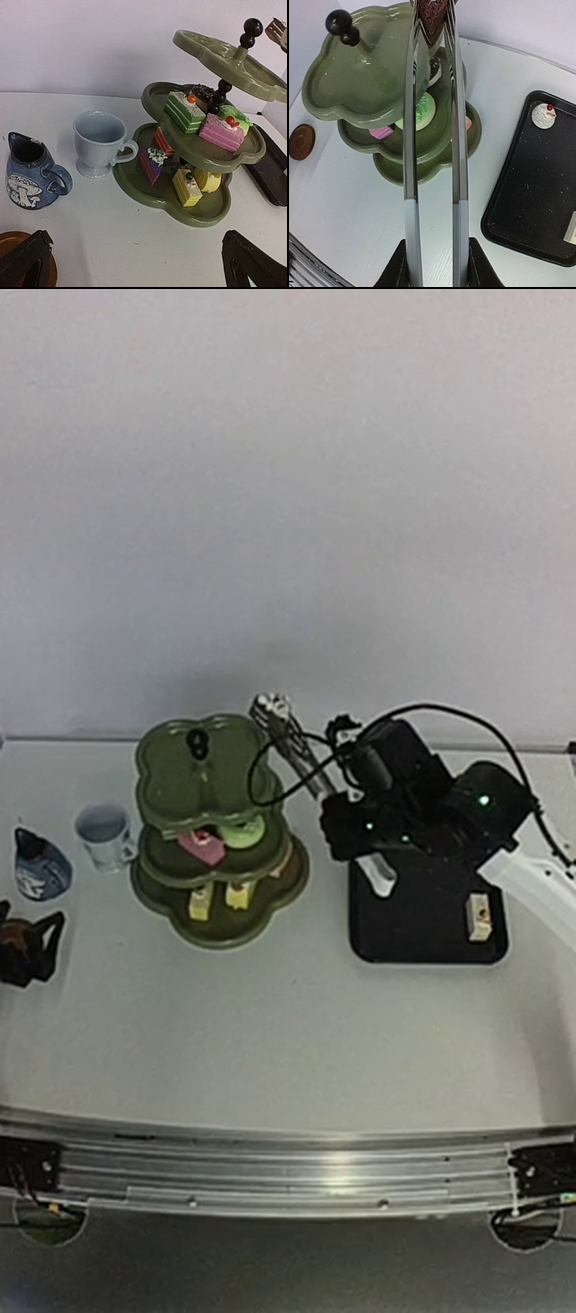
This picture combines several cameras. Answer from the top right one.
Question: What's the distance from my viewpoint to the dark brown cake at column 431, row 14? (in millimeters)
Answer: 106 mm

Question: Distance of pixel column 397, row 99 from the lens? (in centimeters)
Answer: 20.3 cm

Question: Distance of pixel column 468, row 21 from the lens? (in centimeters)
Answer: 47.4 cm

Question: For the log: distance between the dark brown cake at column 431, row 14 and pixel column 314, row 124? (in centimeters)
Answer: 54.9 cm

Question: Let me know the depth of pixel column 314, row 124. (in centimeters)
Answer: 53.3 cm

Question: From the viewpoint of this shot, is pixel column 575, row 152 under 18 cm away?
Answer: No

